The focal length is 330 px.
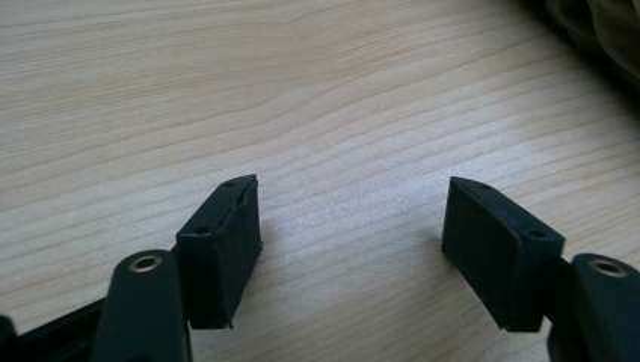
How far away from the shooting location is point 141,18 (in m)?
0.167

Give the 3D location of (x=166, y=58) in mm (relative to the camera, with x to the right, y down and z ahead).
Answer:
(-72, -58, 153)

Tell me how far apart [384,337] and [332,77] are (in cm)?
10.6

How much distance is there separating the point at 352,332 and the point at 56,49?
0.183 metres

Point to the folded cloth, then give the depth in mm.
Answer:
[603,29], 137 mm

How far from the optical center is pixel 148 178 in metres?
0.120

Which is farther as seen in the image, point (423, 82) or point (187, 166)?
point (423, 82)

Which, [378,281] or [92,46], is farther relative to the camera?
[92,46]

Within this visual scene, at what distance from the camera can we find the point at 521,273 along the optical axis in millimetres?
64

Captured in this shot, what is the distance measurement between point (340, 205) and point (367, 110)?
0.149 ft

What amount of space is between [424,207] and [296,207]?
4.5cm

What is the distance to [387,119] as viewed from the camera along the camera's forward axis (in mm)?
134

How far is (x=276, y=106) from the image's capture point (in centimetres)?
13.7

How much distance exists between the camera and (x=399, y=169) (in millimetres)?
122

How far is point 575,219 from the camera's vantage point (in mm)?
112

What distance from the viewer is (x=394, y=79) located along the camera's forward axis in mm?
146

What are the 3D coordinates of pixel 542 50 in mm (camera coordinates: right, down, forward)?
(107, -63, 156)

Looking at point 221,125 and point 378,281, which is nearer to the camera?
point 378,281
